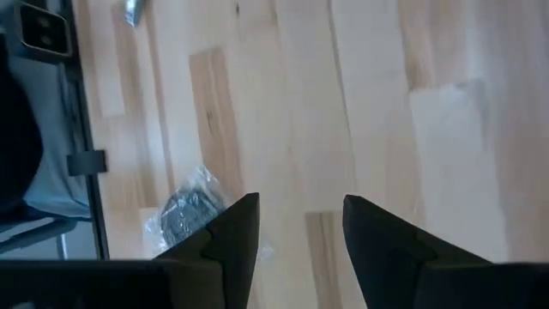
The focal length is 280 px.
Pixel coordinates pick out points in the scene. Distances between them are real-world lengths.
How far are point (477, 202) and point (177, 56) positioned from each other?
26.9cm

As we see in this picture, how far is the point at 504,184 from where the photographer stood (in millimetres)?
177

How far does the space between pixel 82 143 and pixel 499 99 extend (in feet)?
1.26

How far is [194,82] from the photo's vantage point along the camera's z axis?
10.09 inches

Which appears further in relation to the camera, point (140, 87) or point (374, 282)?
point (140, 87)

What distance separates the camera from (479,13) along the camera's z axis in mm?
177

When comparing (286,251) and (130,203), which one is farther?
(130,203)

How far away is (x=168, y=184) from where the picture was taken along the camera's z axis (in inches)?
10.74

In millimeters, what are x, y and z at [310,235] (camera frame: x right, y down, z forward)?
(29, 64, 225)

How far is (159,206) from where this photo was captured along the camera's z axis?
278 millimetres

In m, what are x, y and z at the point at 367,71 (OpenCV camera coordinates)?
(0.067, -0.061, 0.203)

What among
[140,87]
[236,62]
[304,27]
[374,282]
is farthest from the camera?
[140,87]

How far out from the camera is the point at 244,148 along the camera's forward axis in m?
0.24

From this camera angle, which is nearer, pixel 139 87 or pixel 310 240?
pixel 310 240

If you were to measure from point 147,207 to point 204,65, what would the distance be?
15.3cm

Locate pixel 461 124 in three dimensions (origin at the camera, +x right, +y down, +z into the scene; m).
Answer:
(0.123, -0.021, 0.184)

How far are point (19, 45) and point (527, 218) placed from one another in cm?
43.2

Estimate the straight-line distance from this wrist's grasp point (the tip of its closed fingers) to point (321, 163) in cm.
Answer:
11.3

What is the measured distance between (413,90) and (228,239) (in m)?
0.18

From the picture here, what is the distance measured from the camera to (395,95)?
197mm

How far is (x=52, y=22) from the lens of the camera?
11.18 inches

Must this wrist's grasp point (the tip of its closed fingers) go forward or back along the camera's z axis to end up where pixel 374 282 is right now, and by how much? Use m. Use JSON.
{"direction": "back", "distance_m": 0.030}

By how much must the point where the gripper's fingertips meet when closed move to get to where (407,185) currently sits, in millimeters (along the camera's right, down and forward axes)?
(83, 3, 88)

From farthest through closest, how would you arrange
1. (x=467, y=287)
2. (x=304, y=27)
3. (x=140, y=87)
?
1. (x=140, y=87)
2. (x=304, y=27)
3. (x=467, y=287)

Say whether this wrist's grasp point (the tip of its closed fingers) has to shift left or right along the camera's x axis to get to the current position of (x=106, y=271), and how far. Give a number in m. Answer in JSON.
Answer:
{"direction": "left", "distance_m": 0.032}

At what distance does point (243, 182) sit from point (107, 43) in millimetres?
210

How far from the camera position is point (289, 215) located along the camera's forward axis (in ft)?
0.76
